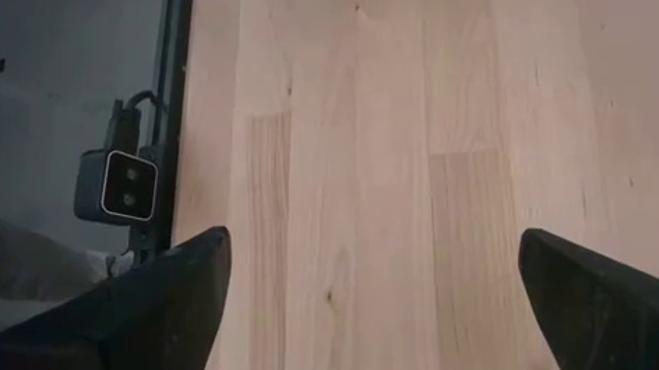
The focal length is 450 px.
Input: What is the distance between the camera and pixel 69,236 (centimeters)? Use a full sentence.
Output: Along the camera's viewing axis, pixel 69,236 is 145.5 cm out.
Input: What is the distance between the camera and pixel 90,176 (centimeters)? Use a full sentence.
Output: Along the camera's viewing axis, pixel 90,176 is 29.3 cm out.
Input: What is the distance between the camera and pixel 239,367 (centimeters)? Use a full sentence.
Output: Along the camera's viewing axis, pixel 239,367 is 29.2 cm out.
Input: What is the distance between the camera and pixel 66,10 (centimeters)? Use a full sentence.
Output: Along the camera's viewing axis, pixel 66,10 is 171.9 cm out.
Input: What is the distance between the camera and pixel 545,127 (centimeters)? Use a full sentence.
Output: Along the camera's viewing axis, pixel 545,127 is 25.8 cm out.
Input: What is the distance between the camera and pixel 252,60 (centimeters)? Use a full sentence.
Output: Along the camera's viewing axis, pixel 252,60 is 34.2 cm out.
